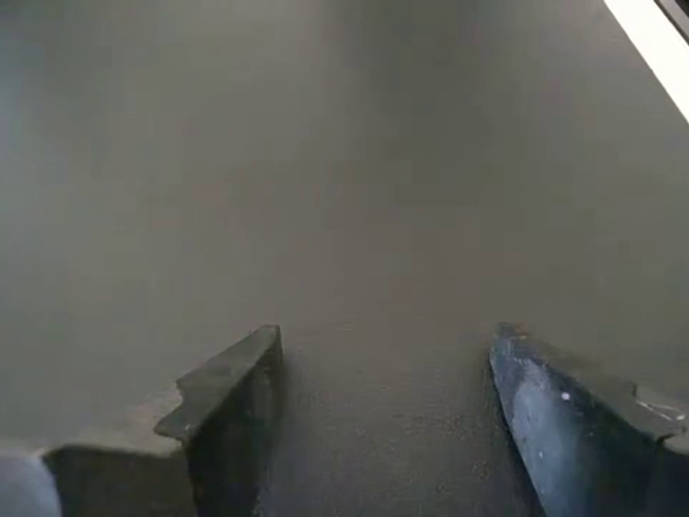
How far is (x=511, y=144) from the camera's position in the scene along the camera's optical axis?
0.141 m

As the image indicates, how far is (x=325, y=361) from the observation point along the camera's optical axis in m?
0.108

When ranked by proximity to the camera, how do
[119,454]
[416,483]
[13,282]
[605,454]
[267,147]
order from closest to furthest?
[119,454], [605,454], [416,483], [13,282], [267,147]

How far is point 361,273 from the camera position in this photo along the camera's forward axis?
12.0 cm

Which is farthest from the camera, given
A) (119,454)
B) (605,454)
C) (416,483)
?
(416,483)

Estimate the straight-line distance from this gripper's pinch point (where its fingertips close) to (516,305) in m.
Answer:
0.033

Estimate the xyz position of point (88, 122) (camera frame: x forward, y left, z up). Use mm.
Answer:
(154, 85, 45)

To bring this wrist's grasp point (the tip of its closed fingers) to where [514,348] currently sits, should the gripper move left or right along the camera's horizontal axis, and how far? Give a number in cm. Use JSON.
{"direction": "right", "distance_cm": 2.3}

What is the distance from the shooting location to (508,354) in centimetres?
9.4

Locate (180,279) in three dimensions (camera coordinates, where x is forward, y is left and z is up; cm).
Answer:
(12.1, 4.3, -0.5)

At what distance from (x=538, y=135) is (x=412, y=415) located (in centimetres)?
9.5

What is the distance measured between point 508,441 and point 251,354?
5.7 cm

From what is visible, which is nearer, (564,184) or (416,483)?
(416,483)

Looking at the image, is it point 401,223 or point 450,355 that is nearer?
point 450,355

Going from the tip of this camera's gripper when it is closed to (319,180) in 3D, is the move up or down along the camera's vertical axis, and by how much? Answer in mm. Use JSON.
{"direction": "up", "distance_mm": 43}

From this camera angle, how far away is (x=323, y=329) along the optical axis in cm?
11.2

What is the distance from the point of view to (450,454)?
96 millimetres

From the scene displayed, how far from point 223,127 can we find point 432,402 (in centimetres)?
10.6

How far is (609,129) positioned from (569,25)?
5.6 centimetres

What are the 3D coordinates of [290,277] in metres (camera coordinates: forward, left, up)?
(0.120, 0.014, -0.005)

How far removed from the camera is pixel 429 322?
11.2cm

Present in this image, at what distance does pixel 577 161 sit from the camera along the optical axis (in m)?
0.137

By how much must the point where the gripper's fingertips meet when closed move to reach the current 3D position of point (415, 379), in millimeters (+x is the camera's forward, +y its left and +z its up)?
(-4, -5, -7)

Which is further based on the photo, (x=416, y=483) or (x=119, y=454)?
(x=416, y=483)

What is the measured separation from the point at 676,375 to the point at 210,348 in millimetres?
106

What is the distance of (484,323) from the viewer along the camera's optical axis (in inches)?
4.38

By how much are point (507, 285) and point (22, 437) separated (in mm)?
117
